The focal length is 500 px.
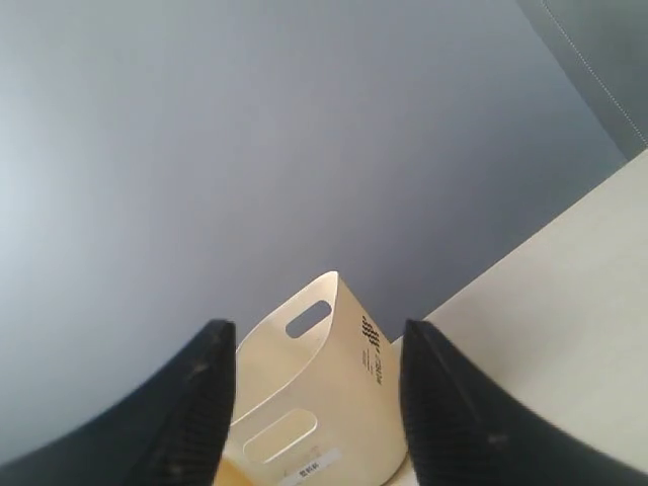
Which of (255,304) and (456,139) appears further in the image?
(255,304)

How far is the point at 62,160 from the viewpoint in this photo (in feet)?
3.146

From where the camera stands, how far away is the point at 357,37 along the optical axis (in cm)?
90.3

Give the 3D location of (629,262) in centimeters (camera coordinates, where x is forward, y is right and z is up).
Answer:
(49.2, 29.9, -4.0)

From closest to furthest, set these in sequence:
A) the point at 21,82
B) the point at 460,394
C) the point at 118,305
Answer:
the point at 460,394 → the point at 21,82 → the point at 118,305

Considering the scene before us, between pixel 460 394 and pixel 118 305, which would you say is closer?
pixel 460 394

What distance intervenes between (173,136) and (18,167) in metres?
0.306

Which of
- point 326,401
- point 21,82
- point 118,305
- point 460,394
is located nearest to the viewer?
point 460,394

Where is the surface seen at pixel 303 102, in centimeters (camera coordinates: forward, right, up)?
(92.9, -3.6, 22.1)

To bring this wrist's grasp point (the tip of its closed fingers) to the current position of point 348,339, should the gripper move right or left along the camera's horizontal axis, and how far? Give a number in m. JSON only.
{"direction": "right", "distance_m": 0.027}

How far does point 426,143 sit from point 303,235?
29.5 cm

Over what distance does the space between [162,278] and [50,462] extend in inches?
39.06

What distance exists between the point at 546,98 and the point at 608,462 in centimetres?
95.9

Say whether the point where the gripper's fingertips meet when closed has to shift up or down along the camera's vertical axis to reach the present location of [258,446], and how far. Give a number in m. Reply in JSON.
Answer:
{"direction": "down", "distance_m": 0.178}

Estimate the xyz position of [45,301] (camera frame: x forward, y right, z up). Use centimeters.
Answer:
(102.9, -56.7, -16.3)

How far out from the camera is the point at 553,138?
92.8 cm

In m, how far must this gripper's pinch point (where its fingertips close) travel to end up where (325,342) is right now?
0.352

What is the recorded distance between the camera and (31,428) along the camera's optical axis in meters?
1.102

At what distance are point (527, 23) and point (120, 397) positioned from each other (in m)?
1.086

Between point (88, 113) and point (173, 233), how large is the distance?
27.0cm

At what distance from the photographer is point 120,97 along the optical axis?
93.1cm

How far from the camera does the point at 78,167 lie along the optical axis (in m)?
0.962

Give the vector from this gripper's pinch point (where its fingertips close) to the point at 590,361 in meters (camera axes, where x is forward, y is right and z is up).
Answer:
(0.304, 0.226, -0.086)

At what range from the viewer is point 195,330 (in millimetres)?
1032

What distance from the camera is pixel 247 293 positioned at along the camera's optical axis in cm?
101.0

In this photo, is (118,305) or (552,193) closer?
(552,193)

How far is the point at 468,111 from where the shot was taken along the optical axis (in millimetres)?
923
